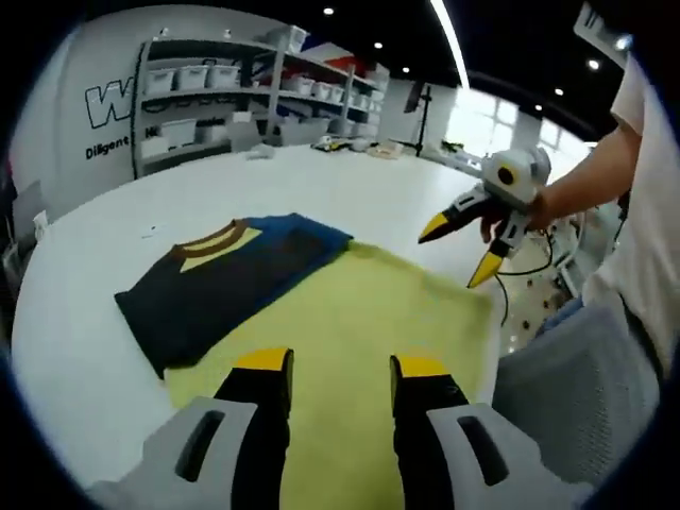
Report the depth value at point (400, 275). 32.0 cm
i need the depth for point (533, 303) 154.6 cm
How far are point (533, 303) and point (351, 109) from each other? 431.2 cm
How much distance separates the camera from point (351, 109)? 376.9 cm
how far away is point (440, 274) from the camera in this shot 33.6 cm
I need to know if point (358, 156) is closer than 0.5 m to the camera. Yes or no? no
